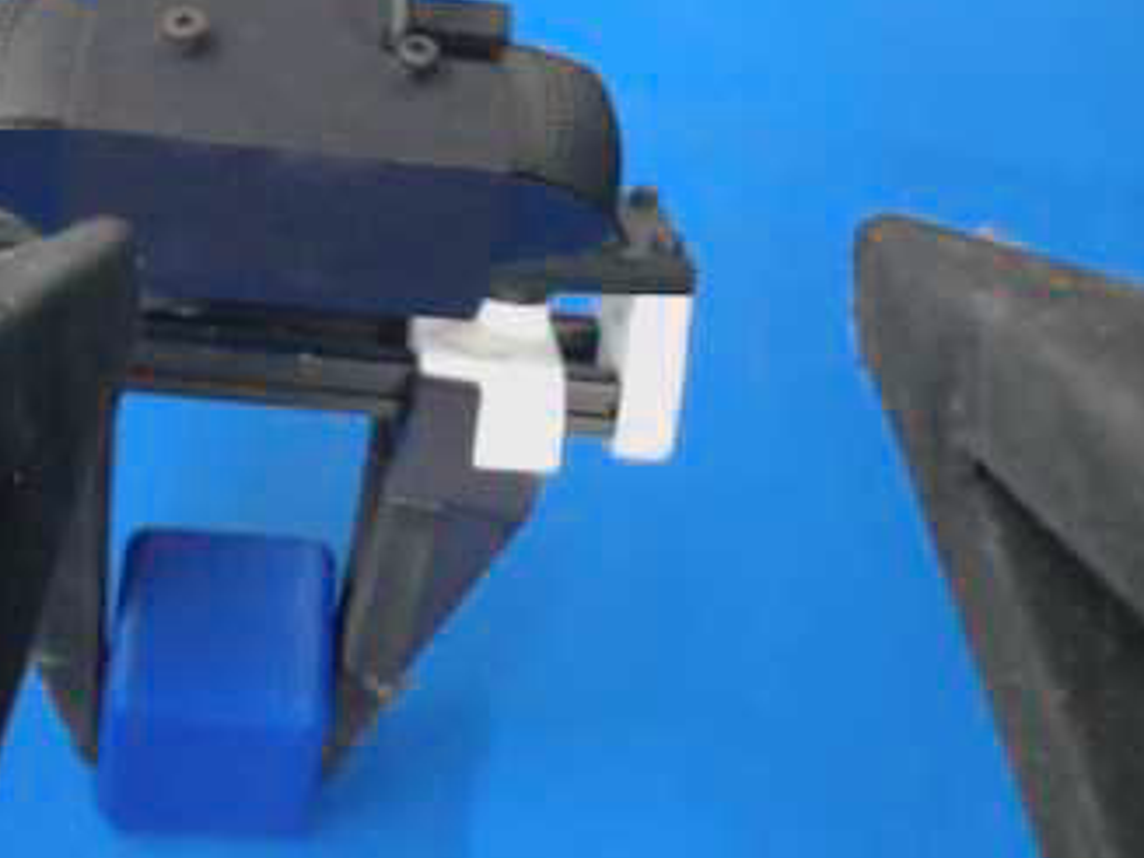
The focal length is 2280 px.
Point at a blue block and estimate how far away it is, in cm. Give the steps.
Pixel: (222, 639)
Edge pixels: (212, 830), (221, 532)
Apparent size = √((221 - 212)² + (830 - 532)²) = 298 px
Real size ≈ 5.2 cm
Depth = focal length × real size / apparent size = 2280 × 5.2 / 298 = 39.8 cm
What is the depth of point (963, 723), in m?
0.47
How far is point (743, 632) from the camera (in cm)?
47.2
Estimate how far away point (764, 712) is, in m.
0.46
